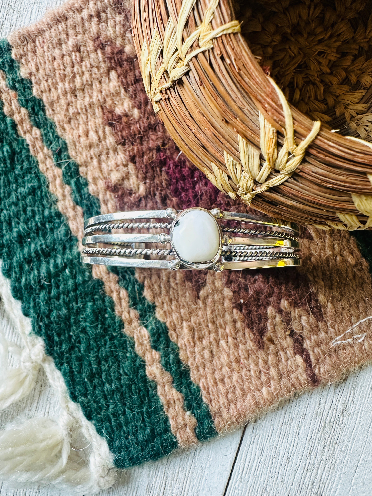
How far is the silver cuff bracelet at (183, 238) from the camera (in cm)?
13.3
